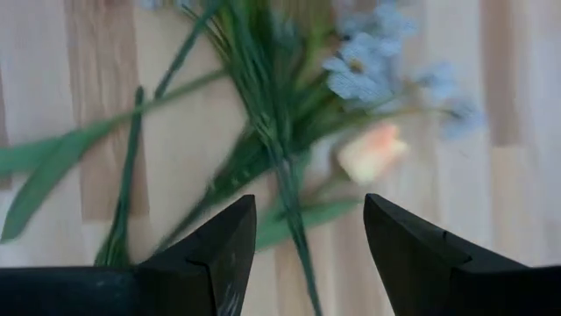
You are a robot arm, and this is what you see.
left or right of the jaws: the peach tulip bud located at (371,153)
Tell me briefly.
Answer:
Confirmed: right.
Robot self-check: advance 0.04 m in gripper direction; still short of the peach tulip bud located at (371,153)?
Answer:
Yes
